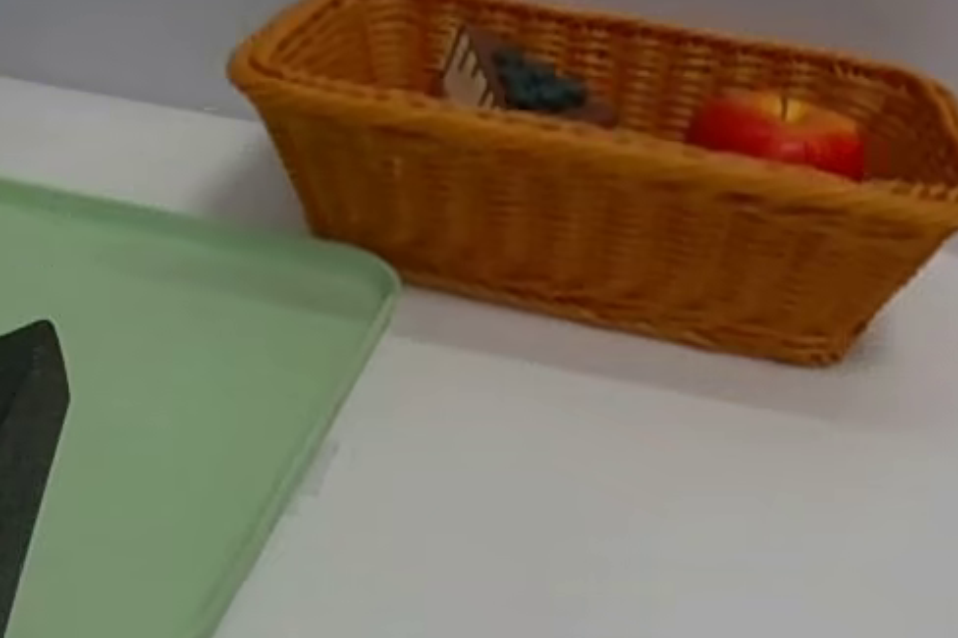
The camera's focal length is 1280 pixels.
Measure longest side of the orange basket at 621,212.
Answer: From one end to the other, the orange basket at 621,212 is roughly 26.0 cm.
